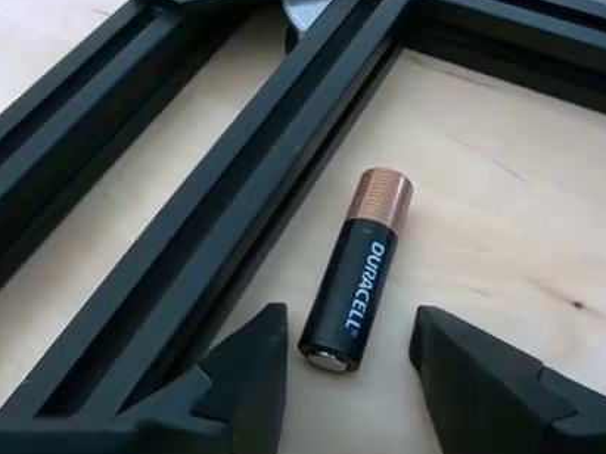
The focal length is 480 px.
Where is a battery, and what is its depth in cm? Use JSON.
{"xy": [335, 336], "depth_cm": 9.6}
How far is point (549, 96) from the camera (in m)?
0.129
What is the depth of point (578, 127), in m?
0.124
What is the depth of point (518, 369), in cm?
7.5
